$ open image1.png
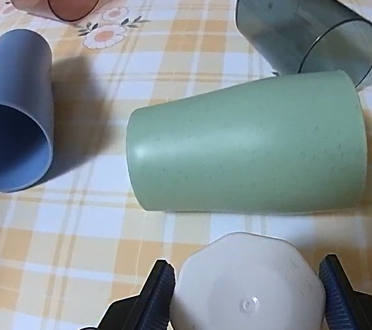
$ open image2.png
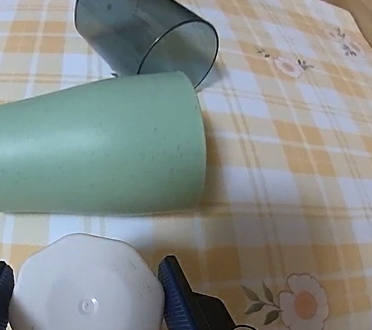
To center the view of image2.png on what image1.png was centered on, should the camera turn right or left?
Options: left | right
left
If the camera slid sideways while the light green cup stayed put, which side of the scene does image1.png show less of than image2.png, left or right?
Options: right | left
right
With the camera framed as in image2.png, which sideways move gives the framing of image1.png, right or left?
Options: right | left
left
